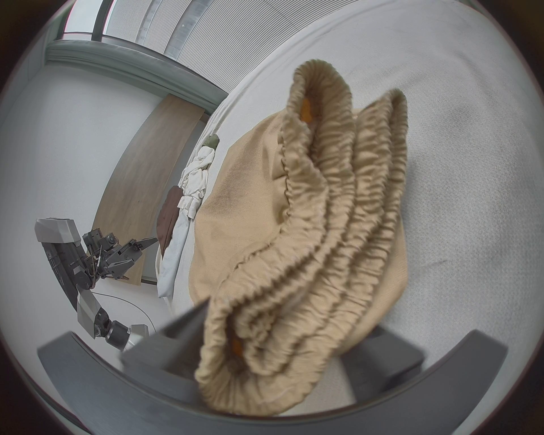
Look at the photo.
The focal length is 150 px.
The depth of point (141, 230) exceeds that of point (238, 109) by 12.4 inches.
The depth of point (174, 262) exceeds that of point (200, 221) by 8.5 inches.
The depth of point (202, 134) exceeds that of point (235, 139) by 24.7 inches.
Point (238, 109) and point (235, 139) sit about 7.9 inches from each other.
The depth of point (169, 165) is 34.9 inches.
